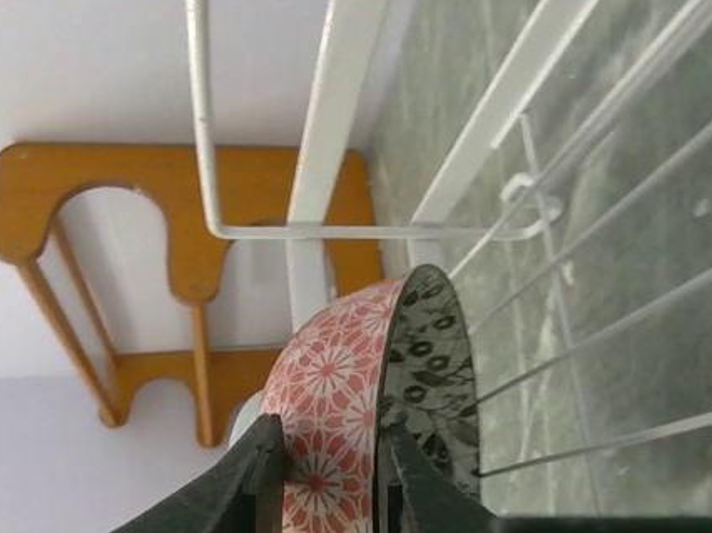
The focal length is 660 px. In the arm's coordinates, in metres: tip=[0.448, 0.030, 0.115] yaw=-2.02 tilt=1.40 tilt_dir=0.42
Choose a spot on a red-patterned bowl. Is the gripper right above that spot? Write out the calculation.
Red-patterned bowl: pixel (388, 343)
Going straight down, the gripper lands at: (348, 428)
Offset right in the picture ≈ -0.005 m (measured parallel to the ground, though from here the point appears right of the landing spot)
Offset up in the picture ≈ 0.019 m
Picture right, in the arm's axes = (cos(yaw), sin(yaw)) = (cos(-2.02), sin(-2.02)) = (-0.434, -0.901)
Picture up, in the arm's axes = (-sin(yaw), cos(yaw)) = (0.901, -0.434)
Move = offset right × picture right + offset up × picture up = -0.005 × (-0.434, -0.901) + 0.019 × (0.901, -0.434) = (0.019, -0.004) m
Goal = tip + move = (0.448, 0.030) + (0.019, -0.004) = (0.467, 0.026) m
Length of the move = √(0.019² + (-0.004)²) = 0.019 m
Lined up (within 0.02 m)? 0.019 < 0.02, so yes
